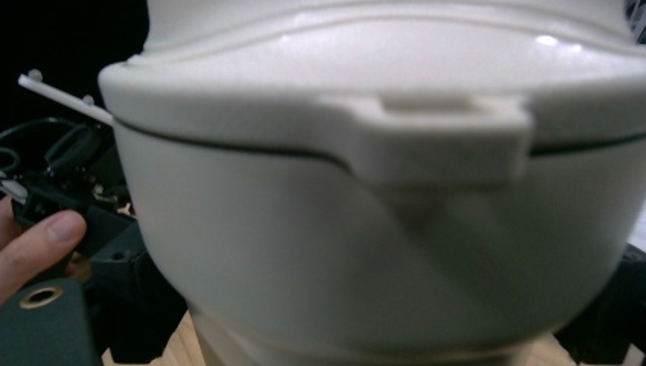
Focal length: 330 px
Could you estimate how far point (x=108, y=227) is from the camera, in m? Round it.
It's about 0.20 m away.
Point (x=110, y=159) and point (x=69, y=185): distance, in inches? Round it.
Roughly 1 in.
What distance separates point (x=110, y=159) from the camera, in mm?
208 mm, roughly.
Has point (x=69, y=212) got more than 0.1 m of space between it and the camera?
yep
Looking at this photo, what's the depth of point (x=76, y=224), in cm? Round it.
Maybe 19 cm.
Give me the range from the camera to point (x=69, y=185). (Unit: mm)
Roughly 196 mm.
